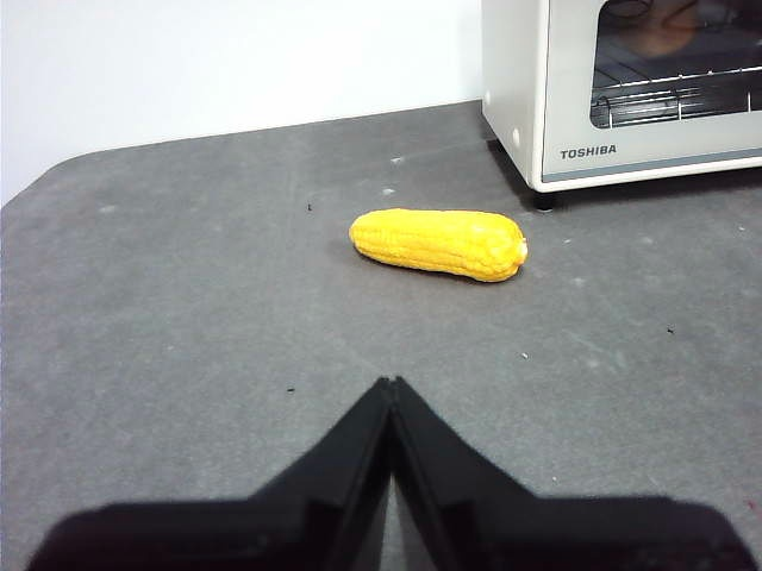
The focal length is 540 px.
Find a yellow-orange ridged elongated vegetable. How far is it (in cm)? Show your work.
Position in the image: (439, 244)
Opposite edges: (435, 272), (442, 210)
Apparent size = √((442 − 435)² + (272 − 210)²) = 62 px
True size ≈ 4.4 cm
Depth = focal length × true size ÷ apparent size = 540 × 4.4 ÷ 62 = 38.3 cm
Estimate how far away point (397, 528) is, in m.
0.23
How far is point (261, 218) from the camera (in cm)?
50.7
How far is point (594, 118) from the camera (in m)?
0.39
